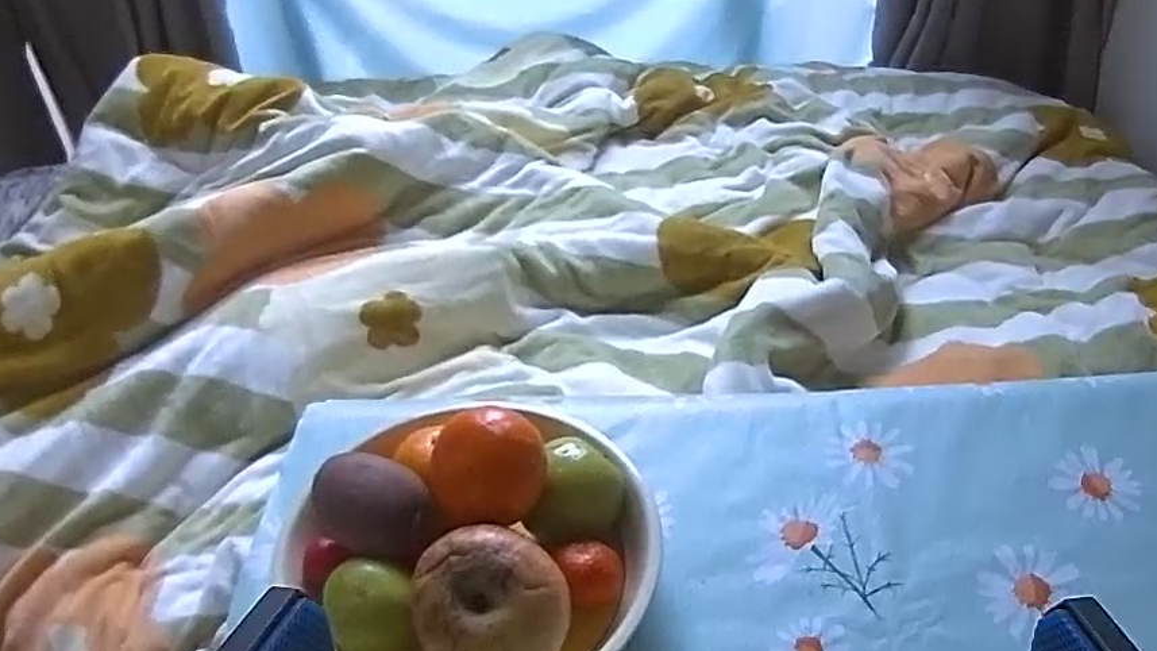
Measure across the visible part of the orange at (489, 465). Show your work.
Real size ≈ 5.5 cm
Edge pixels: (430, 464), (546, 467)
Apparent size = √((546 − 430)² + (467 − 464)²) = 116 px
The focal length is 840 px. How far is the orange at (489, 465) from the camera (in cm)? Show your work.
Distance = focal length × real size / apparent size = 840 × 5.5 / 116 = 39.8 cm
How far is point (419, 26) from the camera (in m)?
1.49
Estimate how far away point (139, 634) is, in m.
0.56
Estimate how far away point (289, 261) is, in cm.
87.9
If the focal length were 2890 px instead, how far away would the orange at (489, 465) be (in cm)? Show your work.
Distance = focal length × real size / apparent size = 2890 × 5.5 / 116 = 137.0 cm
